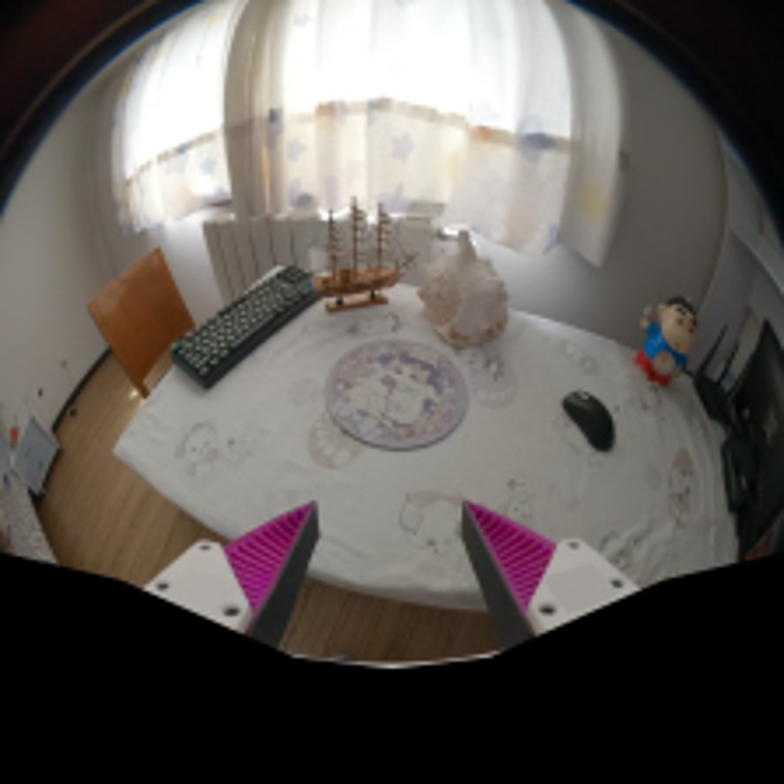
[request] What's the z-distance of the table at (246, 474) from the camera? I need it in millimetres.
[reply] Approximately 371 mm.
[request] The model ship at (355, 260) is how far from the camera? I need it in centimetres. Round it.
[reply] It's 54 cm away.
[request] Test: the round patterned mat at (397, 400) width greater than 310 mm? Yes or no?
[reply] no
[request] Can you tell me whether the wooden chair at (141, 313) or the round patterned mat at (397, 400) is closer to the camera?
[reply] The round patterned mat is closer to the camera.
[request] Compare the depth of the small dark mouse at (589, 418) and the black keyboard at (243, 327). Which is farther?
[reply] The black keyboard.
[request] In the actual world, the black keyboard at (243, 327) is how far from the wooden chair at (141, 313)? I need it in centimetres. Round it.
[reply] About 61 cm.
